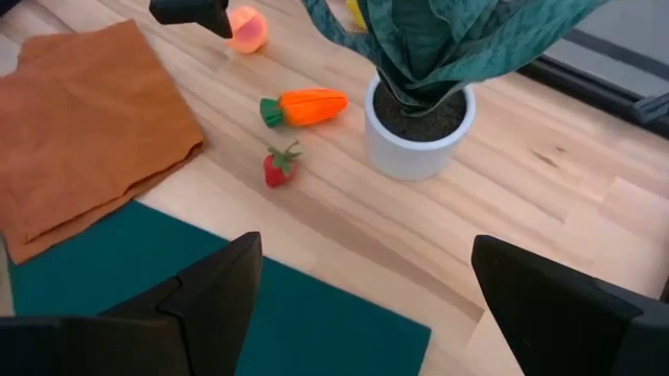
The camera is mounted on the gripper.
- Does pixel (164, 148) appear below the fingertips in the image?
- No
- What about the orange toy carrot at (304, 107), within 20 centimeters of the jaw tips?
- No
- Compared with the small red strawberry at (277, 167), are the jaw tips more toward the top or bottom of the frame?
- Bottom
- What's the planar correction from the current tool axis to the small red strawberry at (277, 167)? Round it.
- Left 6 centimeters; down 4 centimeters
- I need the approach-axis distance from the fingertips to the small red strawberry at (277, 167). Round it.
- Approx. 23 centimeters
